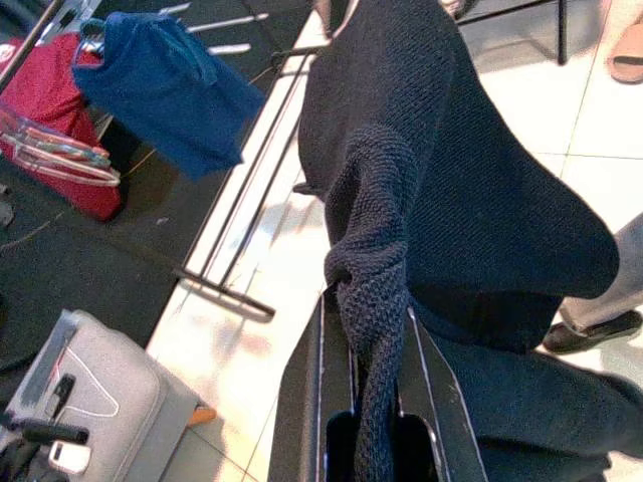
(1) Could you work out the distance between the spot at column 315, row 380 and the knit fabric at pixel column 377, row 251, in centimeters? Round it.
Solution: 3 cm
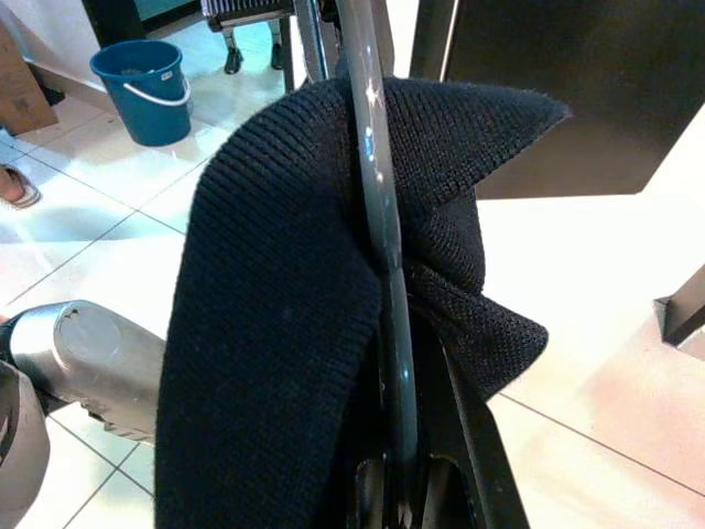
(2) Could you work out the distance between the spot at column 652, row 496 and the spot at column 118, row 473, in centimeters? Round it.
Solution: 96 cm
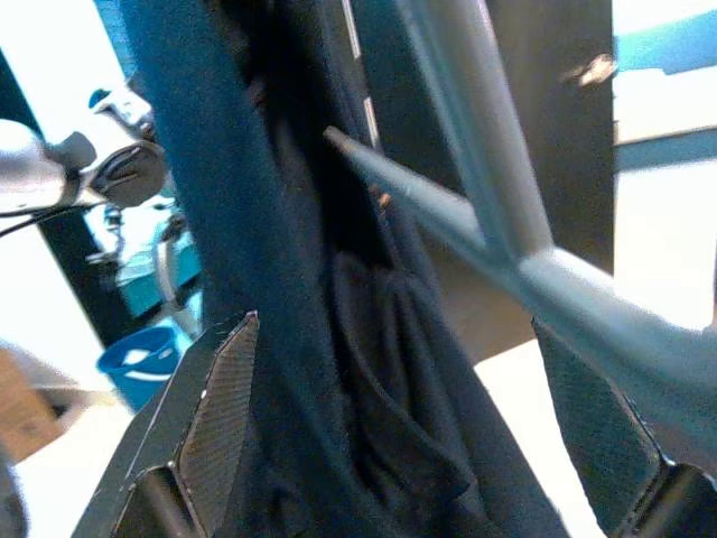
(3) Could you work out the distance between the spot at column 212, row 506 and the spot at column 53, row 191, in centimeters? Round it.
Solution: 34 cm
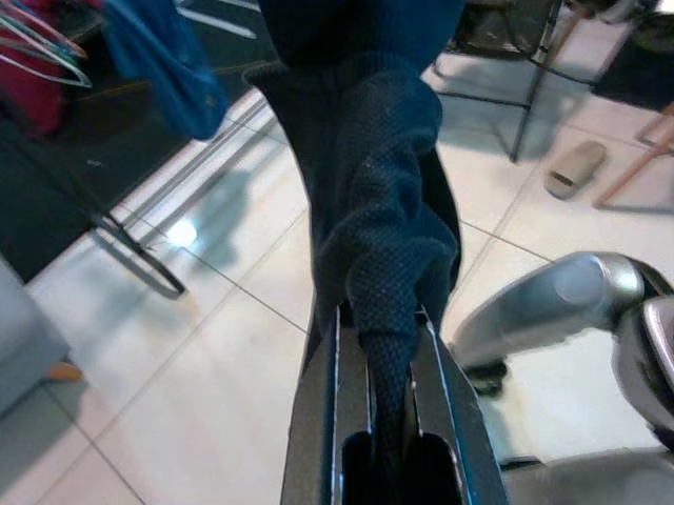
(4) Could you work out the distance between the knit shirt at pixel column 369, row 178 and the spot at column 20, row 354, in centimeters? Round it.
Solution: 103 cm
